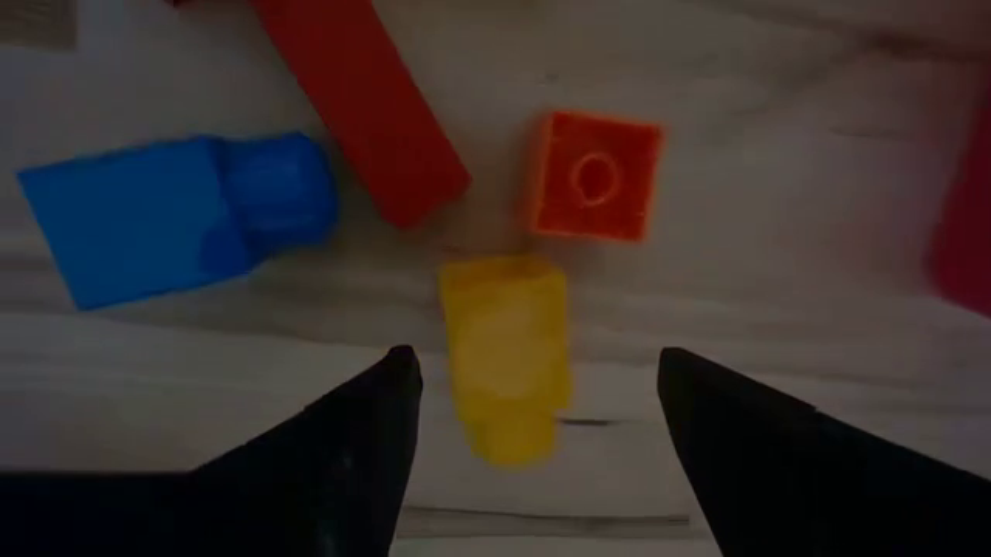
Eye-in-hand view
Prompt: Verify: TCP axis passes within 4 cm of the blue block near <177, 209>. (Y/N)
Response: N.

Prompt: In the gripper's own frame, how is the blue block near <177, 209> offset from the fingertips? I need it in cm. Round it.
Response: Left by 8 cm, up by 3 cm, forward by 1 cm.

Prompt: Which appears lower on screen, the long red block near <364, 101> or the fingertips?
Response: The fingertips.

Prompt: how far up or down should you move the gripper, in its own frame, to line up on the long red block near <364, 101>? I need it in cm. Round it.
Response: Up by 6 cm.

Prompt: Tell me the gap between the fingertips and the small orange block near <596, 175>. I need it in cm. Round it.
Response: Around 6 cm.

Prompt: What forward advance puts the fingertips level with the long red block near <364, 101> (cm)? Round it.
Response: Around 4 cm.

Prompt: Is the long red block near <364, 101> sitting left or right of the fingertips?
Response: Left.

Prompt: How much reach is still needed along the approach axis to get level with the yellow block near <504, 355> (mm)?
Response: Around 22 mm.

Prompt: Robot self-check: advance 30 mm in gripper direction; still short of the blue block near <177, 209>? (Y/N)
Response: N.

